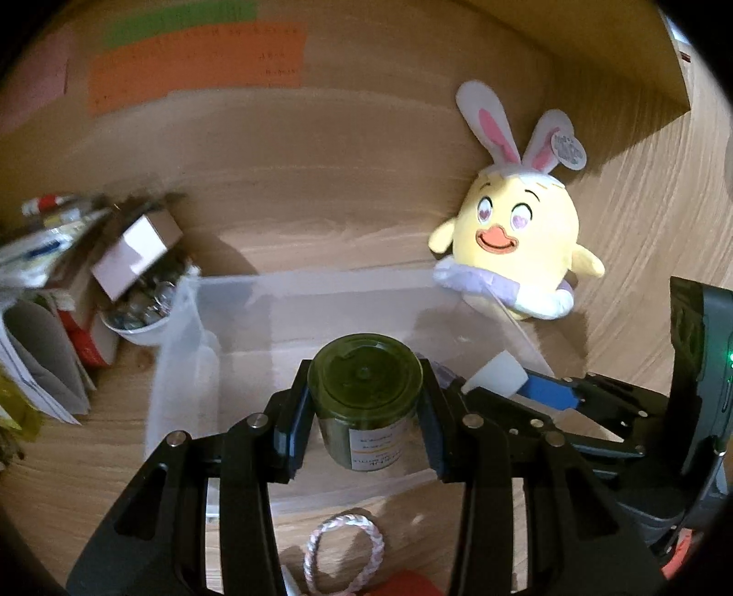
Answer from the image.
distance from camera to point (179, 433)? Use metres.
0.066 m.

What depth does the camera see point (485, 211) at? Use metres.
0.271 m.

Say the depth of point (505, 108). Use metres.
0.266 m.

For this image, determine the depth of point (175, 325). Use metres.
0.149 m.

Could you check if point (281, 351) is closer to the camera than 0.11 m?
Nope.

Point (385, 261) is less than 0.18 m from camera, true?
Nope.

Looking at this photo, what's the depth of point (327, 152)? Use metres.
0.248 m.

